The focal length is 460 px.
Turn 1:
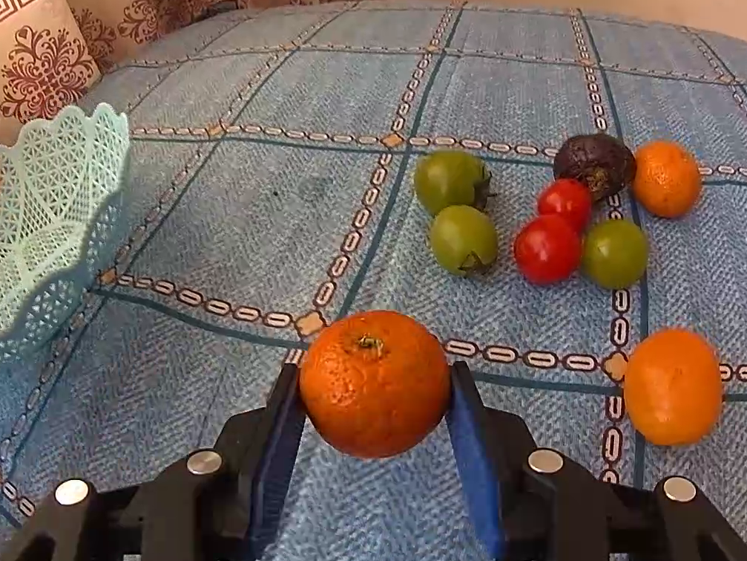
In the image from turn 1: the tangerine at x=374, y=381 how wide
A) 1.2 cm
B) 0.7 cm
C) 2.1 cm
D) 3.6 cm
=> D)
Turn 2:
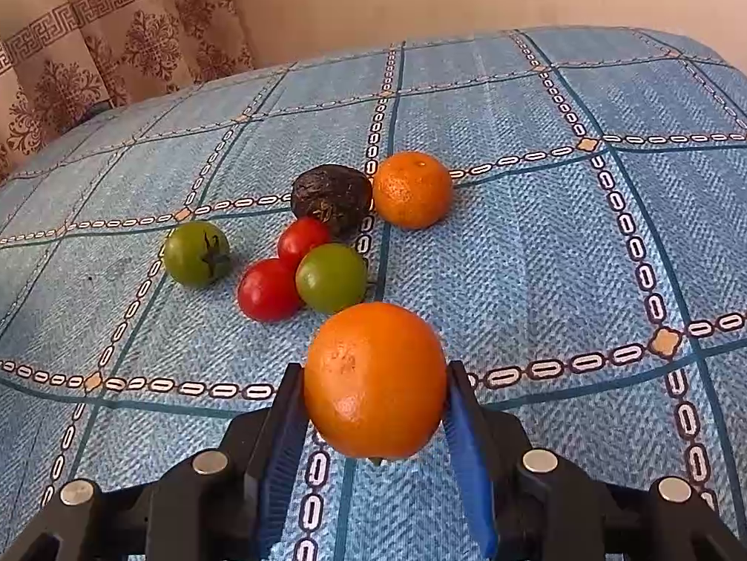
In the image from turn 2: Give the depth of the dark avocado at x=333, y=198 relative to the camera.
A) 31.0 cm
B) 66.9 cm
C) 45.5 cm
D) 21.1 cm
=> D)
